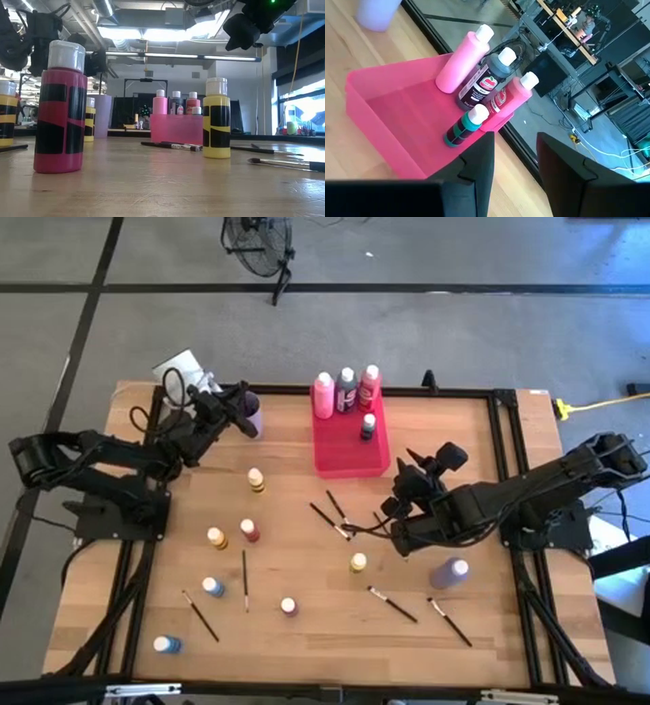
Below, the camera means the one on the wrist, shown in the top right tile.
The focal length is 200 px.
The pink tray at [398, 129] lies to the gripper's left.
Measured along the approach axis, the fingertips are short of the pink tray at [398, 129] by 7.2 in.
